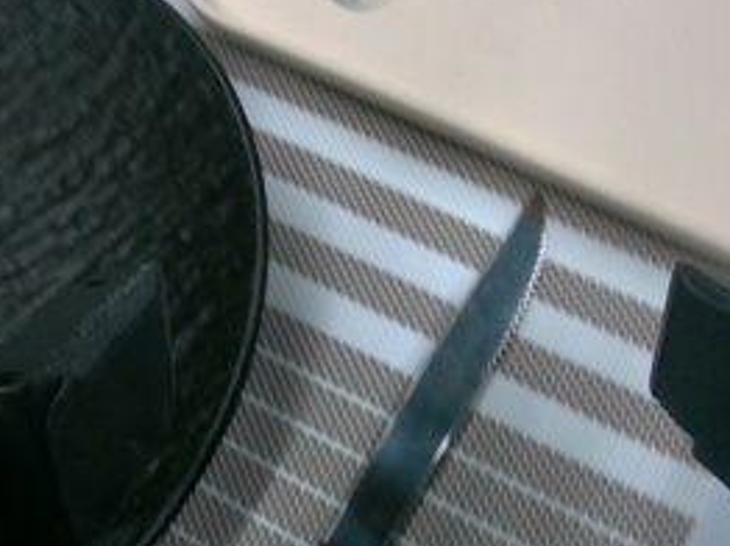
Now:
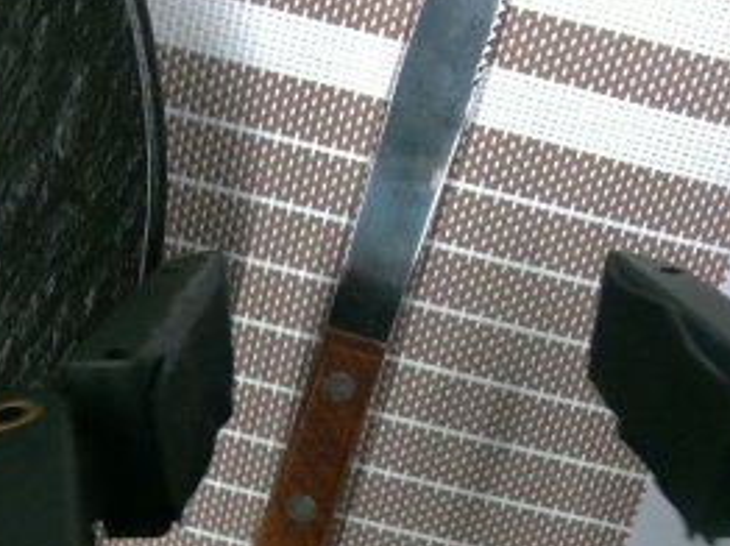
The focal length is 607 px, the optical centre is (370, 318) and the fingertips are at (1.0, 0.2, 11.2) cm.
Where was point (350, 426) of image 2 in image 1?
out of view
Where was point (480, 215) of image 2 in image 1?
[467, 481]
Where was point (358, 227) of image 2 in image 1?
[370, 465]
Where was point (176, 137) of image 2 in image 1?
[256, 368]
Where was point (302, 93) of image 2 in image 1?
[356, 361]
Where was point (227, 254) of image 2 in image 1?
[262, 462]
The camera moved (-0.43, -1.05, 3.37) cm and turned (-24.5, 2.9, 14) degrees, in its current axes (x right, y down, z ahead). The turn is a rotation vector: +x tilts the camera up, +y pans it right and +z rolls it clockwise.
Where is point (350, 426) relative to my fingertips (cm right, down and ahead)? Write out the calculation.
Match in image 1: out of view, so can't triangulate
Estimated depth ≈ 12.8 cm
Right of the camera = (x - centre x) × depth / focal length = (350 - 370) × 12.8 / 607 = -0.4 cm
Down from the camera = (y - centre y) × depth / focal length = (426 - 318) × 12.8 / 607 = 2.3 cm
From the fingertips = (right, down, depth) - fingertips = (-0.4, 2.3, 12.8) - (1.0, 0.2, 11.2) = (-1.4, 2.1, 1.6) cm
Between the fingers? no
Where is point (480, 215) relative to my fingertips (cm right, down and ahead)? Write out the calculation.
Match in image 1: (467, 481)
Lens distortion: small
Corrected for the turn = (467, 481) rotated by (24.5, -2.9, -14) degrees = (439, 195)
Parallax in x = 439 - 480 = -41 px
Pixels from centre = 439 - 370 = 69 px
Depth = (focal length × move right - pixels from centre × move ahead) / parallax = (607 × (-0.43) - 69 × 3.37) / (-41) = (-261.01 - 232.53) / (-41) = -493.54 / (-41) = 12.0 cm
Right of the camera = (x - centre x) × depth / focal length = (480 - 370) × 12.0 / 607 = 2.2 cm
Down from the camera = (y - centre y) × depth / focal length = (215 - 318) × 12.0 / 607 = -2.0 cm
From the fingertips = (right, down, depth) - fingertips = (2.2, -2.0, 12.0) - (1.0, 0.2, 11.2) = (1.2, -2.2, 0.8) cm
Between the fingers? no
